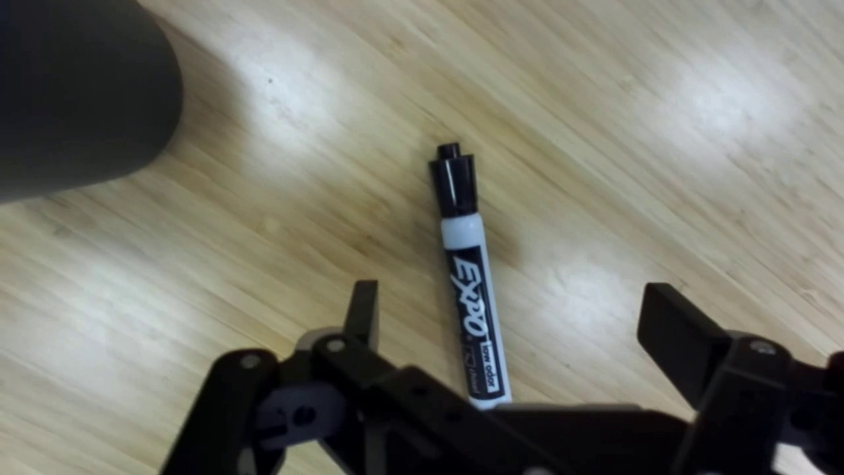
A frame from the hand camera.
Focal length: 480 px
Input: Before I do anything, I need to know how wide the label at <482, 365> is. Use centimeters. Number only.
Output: 1.3
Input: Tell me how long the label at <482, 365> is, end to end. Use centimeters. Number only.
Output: 6.1
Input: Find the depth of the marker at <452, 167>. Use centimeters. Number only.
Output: 17.9
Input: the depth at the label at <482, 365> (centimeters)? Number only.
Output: 18.9
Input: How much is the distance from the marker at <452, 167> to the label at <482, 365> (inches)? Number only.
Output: 3.0
